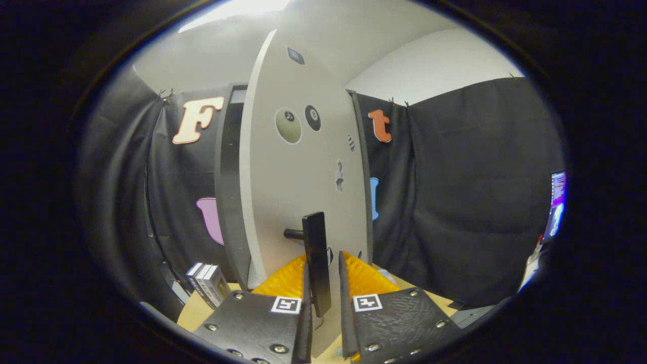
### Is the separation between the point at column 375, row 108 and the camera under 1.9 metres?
yes

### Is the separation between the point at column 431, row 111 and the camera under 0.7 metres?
no

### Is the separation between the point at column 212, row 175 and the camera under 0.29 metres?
no

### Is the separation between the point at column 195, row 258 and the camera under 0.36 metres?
no

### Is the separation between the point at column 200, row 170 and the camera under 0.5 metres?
no

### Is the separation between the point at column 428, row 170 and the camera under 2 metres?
yes

